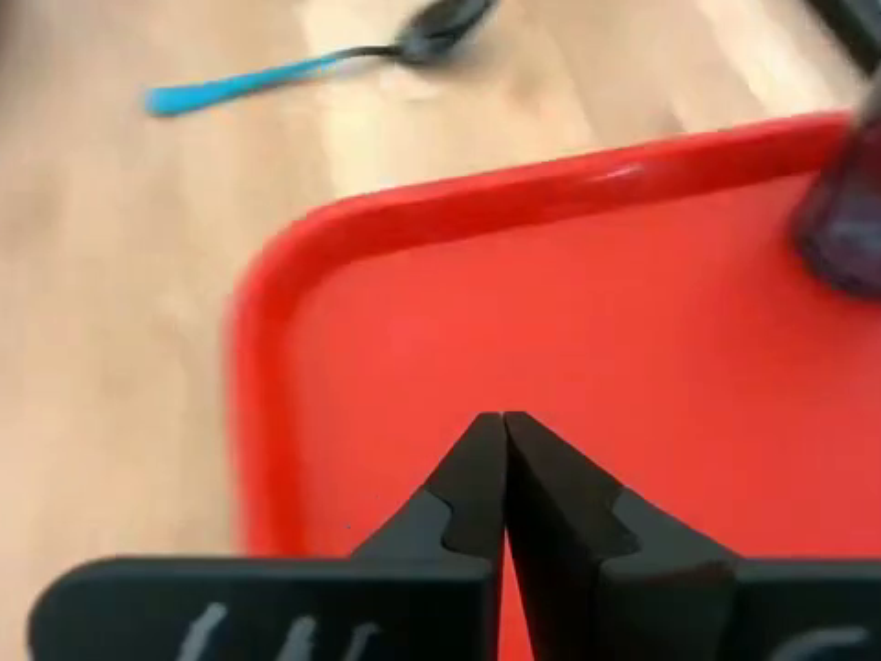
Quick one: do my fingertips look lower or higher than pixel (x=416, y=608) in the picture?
higher
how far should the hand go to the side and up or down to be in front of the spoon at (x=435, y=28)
1.4 cm left and 9.9 cm up
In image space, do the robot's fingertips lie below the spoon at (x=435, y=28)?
yes
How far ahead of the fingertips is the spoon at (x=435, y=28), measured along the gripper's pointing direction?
27.1 cm
